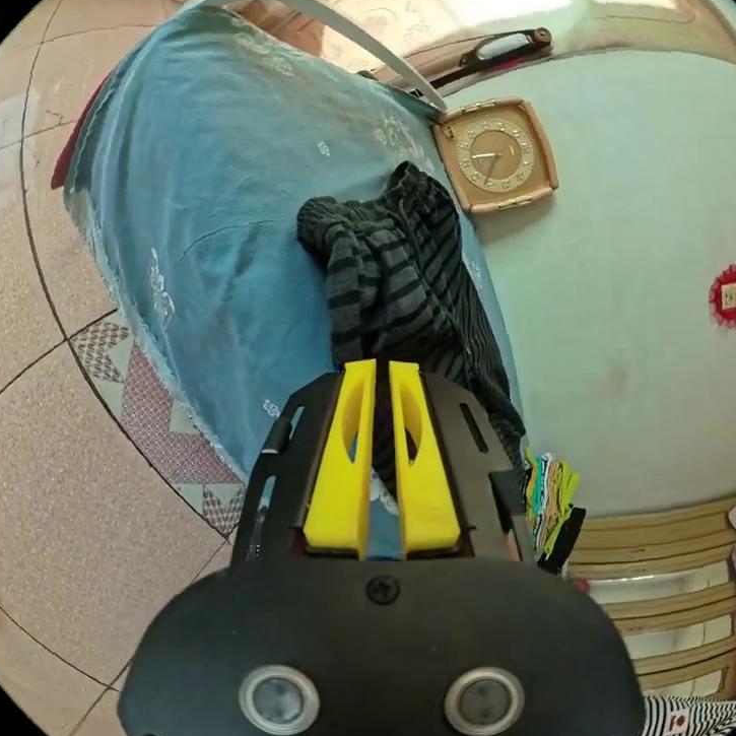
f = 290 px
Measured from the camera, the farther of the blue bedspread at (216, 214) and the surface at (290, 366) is the surface at (290, 366).
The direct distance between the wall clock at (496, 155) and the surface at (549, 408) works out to 125.5 cm.
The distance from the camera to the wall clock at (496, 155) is 83.5 cm.
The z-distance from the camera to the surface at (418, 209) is 49.1 cm.
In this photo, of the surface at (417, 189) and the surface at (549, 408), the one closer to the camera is the surface at (417, 189).
